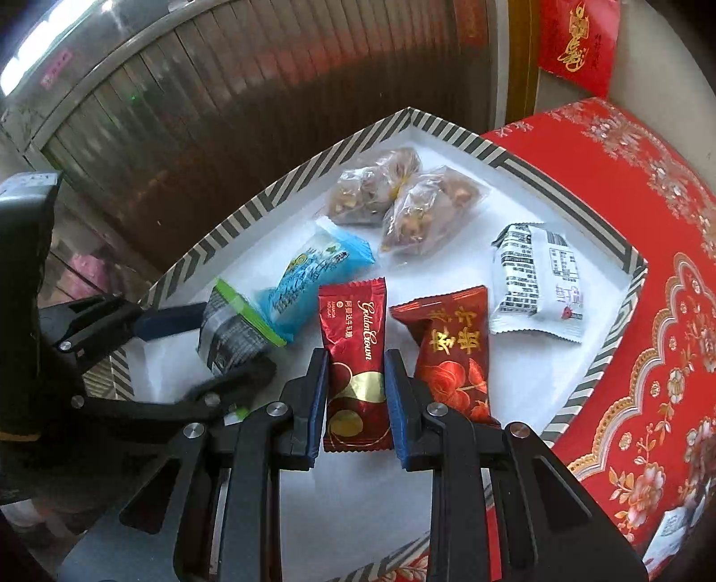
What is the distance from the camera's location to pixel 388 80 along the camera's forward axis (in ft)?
1.054

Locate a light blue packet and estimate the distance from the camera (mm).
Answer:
(313, 273), 149 mm

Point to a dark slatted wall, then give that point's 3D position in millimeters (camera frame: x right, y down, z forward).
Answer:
[223,112], at (-155, -213, 246)

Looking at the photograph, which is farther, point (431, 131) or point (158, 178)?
point (158, 178)

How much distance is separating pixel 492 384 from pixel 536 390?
0.026 m

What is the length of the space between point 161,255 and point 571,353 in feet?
1.504

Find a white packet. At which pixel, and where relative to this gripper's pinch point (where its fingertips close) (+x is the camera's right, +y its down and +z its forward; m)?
(532, 278), offset (0.092, -0.044, -0.006)

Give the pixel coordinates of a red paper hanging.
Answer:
(577, 40)

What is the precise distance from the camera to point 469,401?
0.104 meters

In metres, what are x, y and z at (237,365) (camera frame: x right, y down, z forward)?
(-0.061, 0.038, 0.130)

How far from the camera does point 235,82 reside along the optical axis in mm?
226

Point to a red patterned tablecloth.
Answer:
(666, 242)

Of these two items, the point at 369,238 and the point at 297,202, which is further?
the point at 297,202

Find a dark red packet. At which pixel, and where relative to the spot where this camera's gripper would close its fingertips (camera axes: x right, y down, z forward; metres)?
(452, 353), offset (0.041, -0.011, -0.018)

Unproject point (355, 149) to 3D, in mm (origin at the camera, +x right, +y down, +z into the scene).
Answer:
(1, -114, 199)

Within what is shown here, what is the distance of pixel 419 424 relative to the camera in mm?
71

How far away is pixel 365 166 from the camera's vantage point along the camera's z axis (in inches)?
6.34

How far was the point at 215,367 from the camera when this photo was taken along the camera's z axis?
0.451 feet

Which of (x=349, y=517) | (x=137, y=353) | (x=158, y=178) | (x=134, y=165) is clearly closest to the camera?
(x=349, y=517)

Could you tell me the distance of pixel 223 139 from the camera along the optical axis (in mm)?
272

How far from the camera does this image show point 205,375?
0.535ft

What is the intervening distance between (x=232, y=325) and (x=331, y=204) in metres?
0.103

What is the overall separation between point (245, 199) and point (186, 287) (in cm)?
21.2
